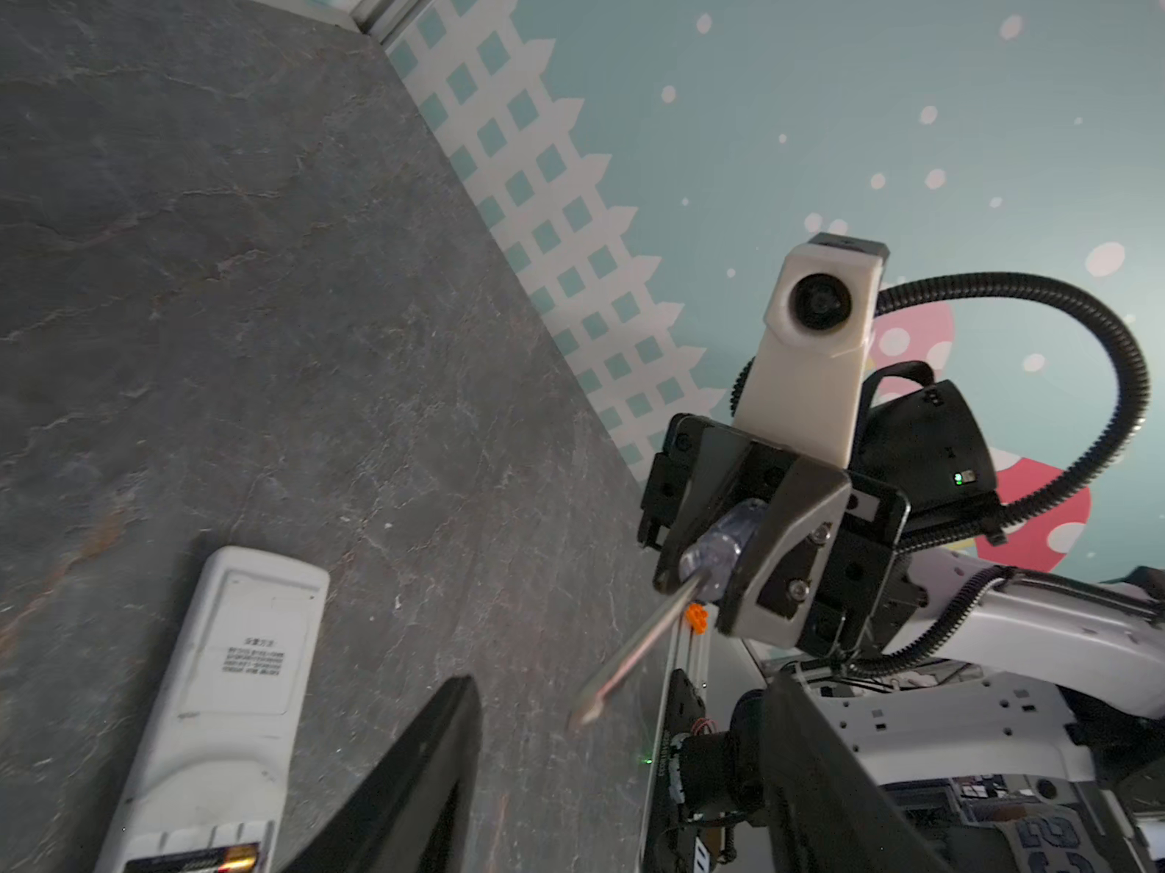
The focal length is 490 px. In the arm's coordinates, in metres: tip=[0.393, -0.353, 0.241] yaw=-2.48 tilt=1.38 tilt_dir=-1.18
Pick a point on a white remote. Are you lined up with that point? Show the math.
White remote: at (197, 818)
Where the gripper would land if it went straight down: (143, 827)
Error right in the image ~ 0.016 m
Error up in the image ~ 0.004 m
Image right, in the arm's axes = (cos(yaw), sin(yaw)) = (cos(-2.48), sin(-2.48)) = (-0.789, -0.614)
Image up, in the arm's axes = (-sin(yaw), cos(yaw)) = (0.614, -0.789)
Move = error right * image right + error up * image up = 0.016 * (-0.789, -0.614) + 0.004 * (0.614, -0.789) = (-0.010, -0.013) m
Goal = tip + move = (0.393, -0.353) + (-0.010, -0.013) = (0.383, -0.366) m
Distance to move = sqrt((-0.010)**2 + (-0.013)**2) = 0.016 m
Lined up (within 0.02 m)? 0.016 < 0.02, so yes
